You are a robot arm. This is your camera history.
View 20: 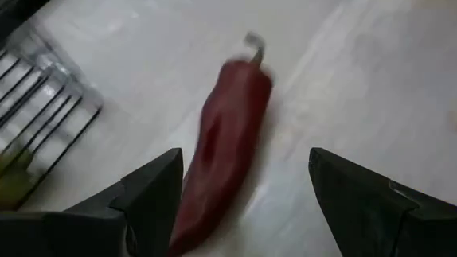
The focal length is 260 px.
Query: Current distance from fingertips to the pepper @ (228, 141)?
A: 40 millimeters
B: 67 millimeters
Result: A
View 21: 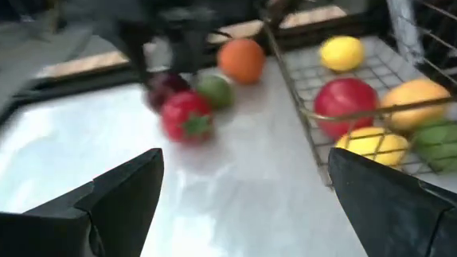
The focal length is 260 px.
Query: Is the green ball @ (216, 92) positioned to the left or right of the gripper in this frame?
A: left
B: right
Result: A
